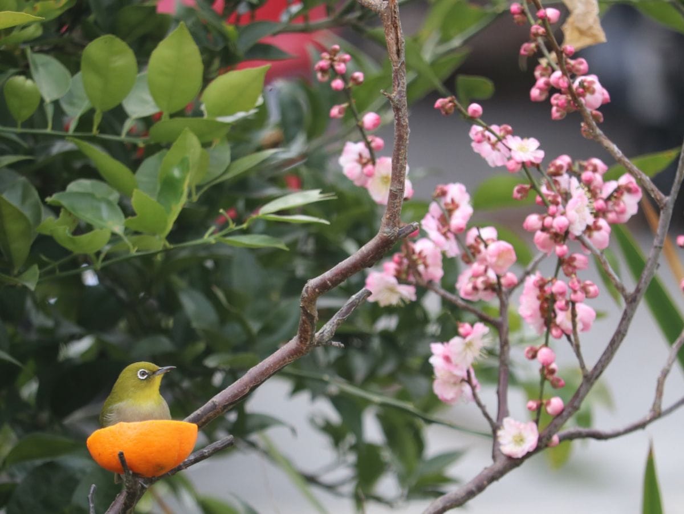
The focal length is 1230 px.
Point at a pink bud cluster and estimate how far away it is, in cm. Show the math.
Location: (457, 363)
Endpoints: (444, 401), (475, 323)
Size in the image = √((475 − 444)² + (401 − 323)²) = 84 px
Actual size ≈ 5.6 cm
Depth = focal length × actual size / size in the image = 1230 × 5.6 / 84 = 82.0 cm
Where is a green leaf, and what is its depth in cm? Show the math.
Location: (175, 71)
Endpoints: (169, 113), (182, 21)
Size in the image = √((182 − 169)² + (113 − 21)²) = 93 px
Actual size ≈ 6.0 cm
Depth = focal length × actual size / size in the image = 1230 × 6.0 / 93 = 79.4 cm
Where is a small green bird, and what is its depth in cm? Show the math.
Location: (136, 396)
Endpoints: (102, 425), (175, 366)
Size in the image = √((175 − 102)² + (425 − 366)²) = 94 px
Actual size ≈ 5.3 cm
Depth = focal length × actual size / size in the image = 1230 × 5.3 / 94 = 69.4 cm
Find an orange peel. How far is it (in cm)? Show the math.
Location: (143, 445)
Endpoints: (88, 449), (196, 440)
Size in the image = √((196 − 88)² + (449 − 440)²) = 108 px
Actual size ≈ 5.8 cm
Depth = focal length × actual size / size in the image = 1230 × 5.8 / 108 = 66.1 cm
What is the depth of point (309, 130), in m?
1.125
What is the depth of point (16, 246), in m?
0.783
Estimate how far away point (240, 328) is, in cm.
93.6
